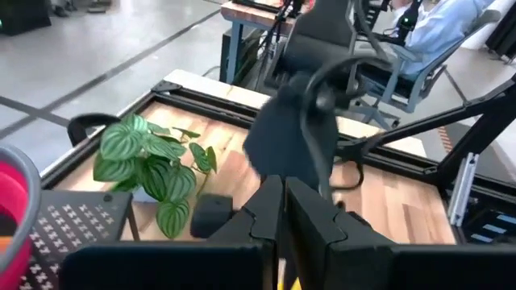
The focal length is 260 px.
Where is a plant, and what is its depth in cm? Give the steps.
Pixel: (137, 160)
Endpoints: (101, 138), (192, 190)
Size in the image = sqrt((192 - 101)**2 + (190 - 138)**2) = 105 px
Physical size ~ 14.7 cm
Distance = focal length * physical size / size in the image = 260 * 14.7 / 105 = 36.4 cm
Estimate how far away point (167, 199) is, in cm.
37.4
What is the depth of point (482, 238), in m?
0.645
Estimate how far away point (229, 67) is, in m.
1.685
